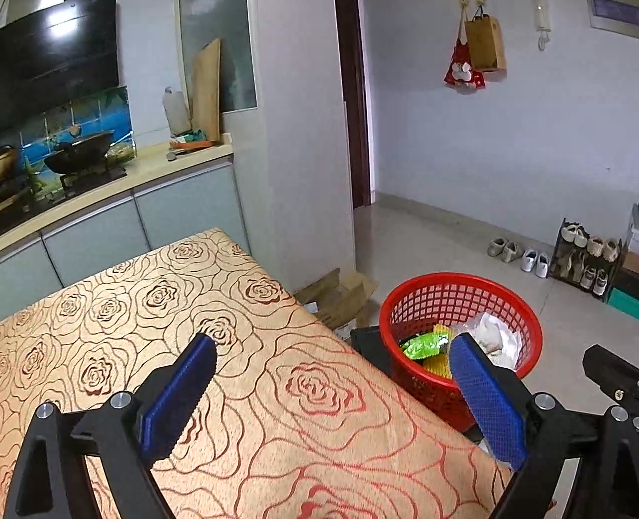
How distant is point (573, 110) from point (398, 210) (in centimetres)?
149.9

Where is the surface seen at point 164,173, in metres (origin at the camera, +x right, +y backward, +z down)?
(-0.522, -0.908, -0.284)

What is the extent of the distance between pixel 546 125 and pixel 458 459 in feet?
5.846

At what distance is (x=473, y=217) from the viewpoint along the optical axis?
1.883 meters

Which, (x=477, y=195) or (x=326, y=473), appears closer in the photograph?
(x=326, y=473)

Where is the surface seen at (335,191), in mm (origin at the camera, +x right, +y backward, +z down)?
(54, -1057, -237)

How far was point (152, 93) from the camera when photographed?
1.173 meters

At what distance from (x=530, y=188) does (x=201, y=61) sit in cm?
182.9

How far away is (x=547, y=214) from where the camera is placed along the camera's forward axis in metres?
1.441

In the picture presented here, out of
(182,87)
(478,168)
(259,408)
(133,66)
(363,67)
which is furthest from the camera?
(363,67)

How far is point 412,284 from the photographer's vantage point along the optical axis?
15.93 inches

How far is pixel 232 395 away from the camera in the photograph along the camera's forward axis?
0.270 meters

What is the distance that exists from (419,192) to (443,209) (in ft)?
0.761

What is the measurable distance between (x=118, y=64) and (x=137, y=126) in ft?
1.142

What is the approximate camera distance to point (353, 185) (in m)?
2.345

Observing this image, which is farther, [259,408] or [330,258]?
[330,258]

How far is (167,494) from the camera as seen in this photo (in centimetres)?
17.3

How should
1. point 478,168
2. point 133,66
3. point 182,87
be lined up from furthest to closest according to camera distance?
point 478,168 → point 182,87 → point 133,66

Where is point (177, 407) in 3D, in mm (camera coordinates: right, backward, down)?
(-42, -75, 43)

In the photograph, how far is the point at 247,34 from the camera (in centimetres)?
69.4

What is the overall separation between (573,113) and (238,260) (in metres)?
1.756

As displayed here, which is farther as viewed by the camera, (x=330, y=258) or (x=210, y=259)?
(x=330, y=258)

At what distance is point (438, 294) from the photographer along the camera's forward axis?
422mm
